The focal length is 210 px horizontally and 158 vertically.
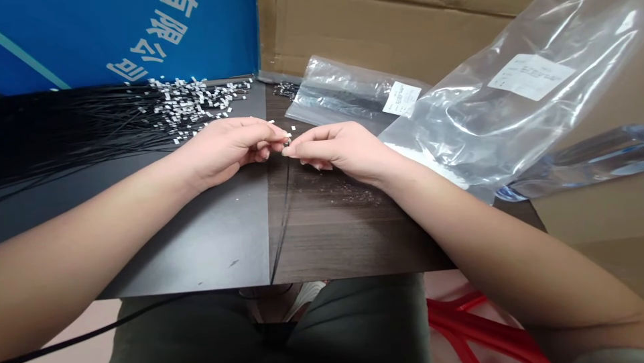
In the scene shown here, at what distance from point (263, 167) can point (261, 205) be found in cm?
7.2

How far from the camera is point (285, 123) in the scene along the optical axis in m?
0.35

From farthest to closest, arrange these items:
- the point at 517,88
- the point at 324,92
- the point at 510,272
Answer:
the point at 324,92
the point at 517,88
the point at 510,272

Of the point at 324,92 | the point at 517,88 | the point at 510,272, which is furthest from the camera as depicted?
the point at 324,92

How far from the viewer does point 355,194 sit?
0.31 meters

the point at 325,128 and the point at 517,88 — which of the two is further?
the point at 517,88

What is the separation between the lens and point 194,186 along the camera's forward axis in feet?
0.69

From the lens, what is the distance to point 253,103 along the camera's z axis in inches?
14.39

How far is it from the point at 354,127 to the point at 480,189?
0.21 meters

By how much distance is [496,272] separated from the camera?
23.9cm

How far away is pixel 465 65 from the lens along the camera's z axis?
329 millimetres

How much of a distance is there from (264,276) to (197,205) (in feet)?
0.44

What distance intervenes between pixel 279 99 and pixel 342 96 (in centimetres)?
12.2

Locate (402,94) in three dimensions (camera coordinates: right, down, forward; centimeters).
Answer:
(13.8, -19.9, 37.1)

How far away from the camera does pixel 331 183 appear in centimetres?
30.8

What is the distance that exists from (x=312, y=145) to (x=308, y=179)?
92mm

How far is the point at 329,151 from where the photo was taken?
0.22 meters

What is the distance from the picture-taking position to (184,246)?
228mm

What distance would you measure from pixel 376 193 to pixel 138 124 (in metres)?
0.38

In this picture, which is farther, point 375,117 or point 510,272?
point 375,117

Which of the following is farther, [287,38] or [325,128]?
[287,38]

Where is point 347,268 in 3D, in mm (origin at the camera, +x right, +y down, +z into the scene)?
(26, 126, 254)

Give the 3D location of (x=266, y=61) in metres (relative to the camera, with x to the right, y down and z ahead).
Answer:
(-0.099, -0.285, 0.351)
